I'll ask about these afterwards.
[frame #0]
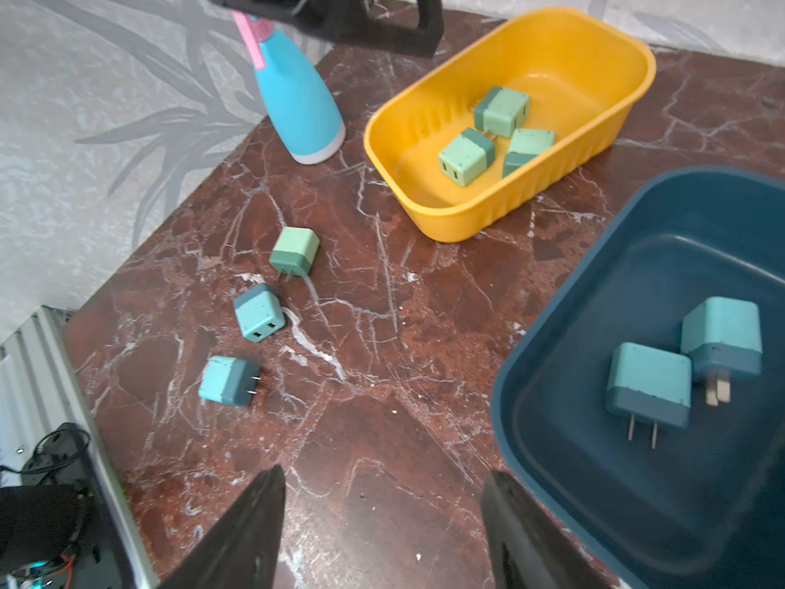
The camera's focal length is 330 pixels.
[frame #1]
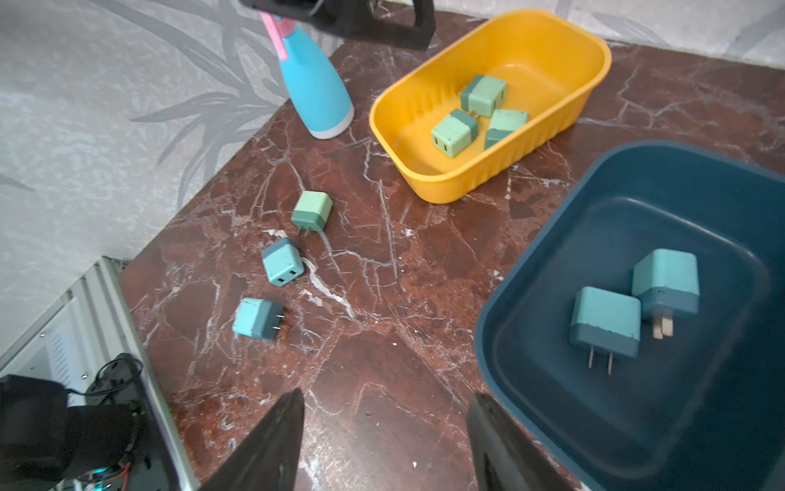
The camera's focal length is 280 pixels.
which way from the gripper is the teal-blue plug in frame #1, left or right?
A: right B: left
A
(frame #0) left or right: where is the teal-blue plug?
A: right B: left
A
